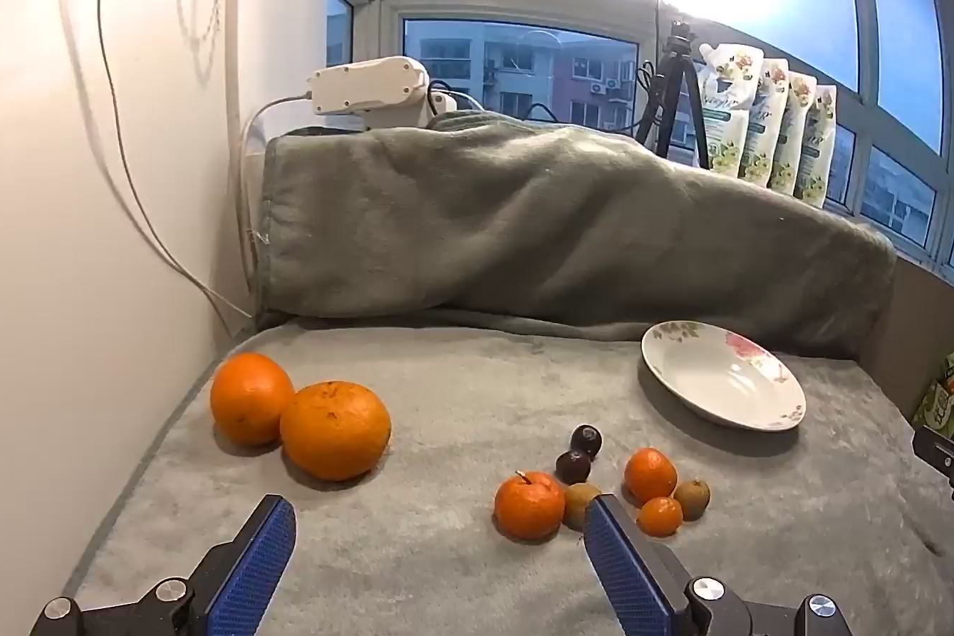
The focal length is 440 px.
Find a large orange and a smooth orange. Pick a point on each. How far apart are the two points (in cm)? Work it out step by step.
Large orange: at (335, 428), depth ≈ 25.9 cm
Smooth orange: at (652, 476), depth ≈ 25.2 cm
Difference across the image ≈ 20.2 cm
Depth difference = 25.9 - 25.2 = 0.7 cm
Straight-line distance = sqrt(difference across the image^2 + depth difference^2) = sqrt(20.2^2 + 0.7^2) = 20.2 cm
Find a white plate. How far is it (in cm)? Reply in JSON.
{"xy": [731, 380], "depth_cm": 37.8}
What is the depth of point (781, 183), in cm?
48.4
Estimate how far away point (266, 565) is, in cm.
9.0
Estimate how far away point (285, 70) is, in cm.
43.4
